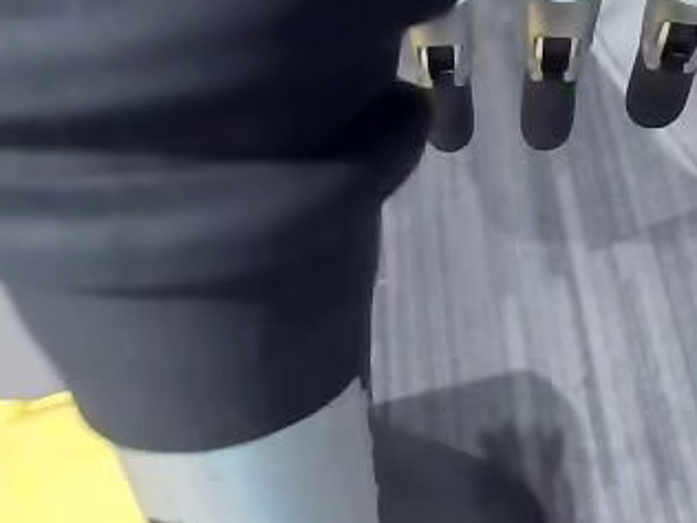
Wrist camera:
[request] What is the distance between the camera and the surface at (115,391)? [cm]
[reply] ~6.0 centimeters
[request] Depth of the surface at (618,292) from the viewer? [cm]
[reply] ~70.2 centimeters
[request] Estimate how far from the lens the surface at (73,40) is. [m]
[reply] ~0.047 meters
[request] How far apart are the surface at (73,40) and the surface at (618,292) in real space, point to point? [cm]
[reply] ~72.8 centimeters
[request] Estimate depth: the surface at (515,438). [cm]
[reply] ~72.5 centimeters
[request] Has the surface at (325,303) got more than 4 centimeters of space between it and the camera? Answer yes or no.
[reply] yes
